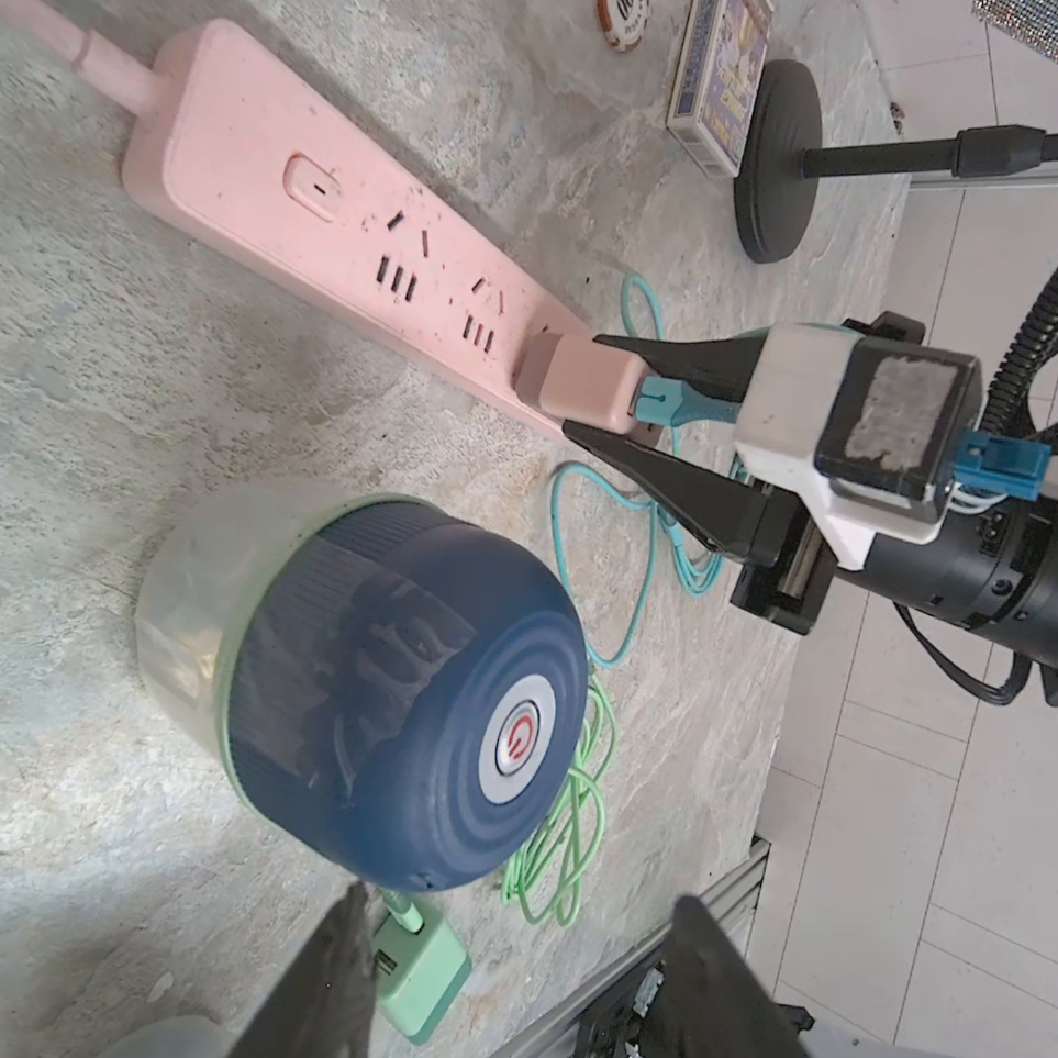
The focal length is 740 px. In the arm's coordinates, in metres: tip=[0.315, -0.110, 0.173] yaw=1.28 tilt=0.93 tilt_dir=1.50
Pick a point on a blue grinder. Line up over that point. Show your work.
Blue grinder: at (402, 692)
Spot straight below the gripper: (25, 602)
Offset right in the image: about 0.029 m
Offset up in the image: about -0.001 m
Image right, in the arm's axes = (cos(yaw), sin(yaw)) = (cos(1.28), sin(1.28)) = (0.287, 0.958)
Image up, in the arm's axes = (-sin(yaw), cos(yaw)) = (-0.958, 0.287)
Move = offset right * image right + offset up * image up = 0.029 * (0.287, 0.958) + (-0.001) * (-0.958, 0.287) = (0.009, 0.027) m
New position = tip + move = (0.315, -0.110) + (0.009, 0.027) = (0.324, -0.083) m
Length of the move = sqrt(0.009^2 + 0.027^2) = 0.028 m
Lined up already (within 0.02 m)? 0.028 >= 0.02, so no
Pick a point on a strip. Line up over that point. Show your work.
Strip: at (321, 199)
Spot straight below the gripper: (25, 602)
Offset right in the image: about 0.076 m
Offset up in the image: about 0.093 m
Image right, in the arm's axes = (cos(yaw), sin(yaw)) = (cos(1.28), sin(1.28)) = (0.287, 0.958)
Image up, in the arm's axes = (-sin(yaw), cos(yaw)) = (-0.958, 0.287)
Move = offset right * image right + offset up * image up = 0.076 * (0.287, 0.958) + 0.093 * (-0.958, 0.287) = (-0.067, 0.099) m
New position = tip + move = (0.315, -0.110) + (-0.067, 0.099) = (0.248, -0.011) m
Length of the move = sqrt((-0.067)^2 + 0.099^2) = 0.120 m
Lined up already (within 0.02 m)? 0.120 >= 0.02, so no
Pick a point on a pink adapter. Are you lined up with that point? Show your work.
Pink adapter: at (570, 378)
Spot straight below the gripper: (25, 602)
Offset right in the image: about 0.171 m
Offset up in the image: about 0.038 m
Image right, in the arm's axes = (cos(yaw), sin(yaw)) = (cos(1.28), sin(1.28)) = (0.287, 0.958)
Image up, in the arm's axes = (-sin(yaw), cos(yaw)) = (-0.958, 0.287)
Move = offset right * image right + offset up * image up = 0.171 * (0.287, 0.958) + 0.038 * (-0.958, 0.287) = (0.013, 0.175) m
New position = tip + move = (0.315, -0.110) + (0.013, 0.175) = (0.328, 0.065) m
Length of the move = sqrt(0.013^2 + 0.175^2) = 0.175 m
Lined up (within 0.02 m)? 0.175 >= 0.02, so no
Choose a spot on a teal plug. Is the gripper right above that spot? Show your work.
Teal plug: at (674, 404)
Spot straight below the gripper: (25, 602)
Offset right in the image: about 0.191 m
Offset up in the image: about 0.029 m
Image right, in the arm's axes = (cos(yaw), sin(yaw)) = (cos(1.28), sin(1.28)) = (0.287, 0.958)
Image up, in the arm's axes = (-sin(yaw), cos(yaw)) = (-0.958, 0.287)
Move = offset right * image right + offset up * image up = 0.191 * (0.287, 0.958) + 0.029 * (-0.958, 0.287) = (0.027, 0.191) m
New position = tip + move = (0.315, -0.110) + (0.027, 0.191) = (0.342, 0.081) m
Length of the move = sqrt(0.027^2 + 0.191^2) = 0.193 m
Lined up (within 0.02 m)? 0.193 >= 0.02, so no
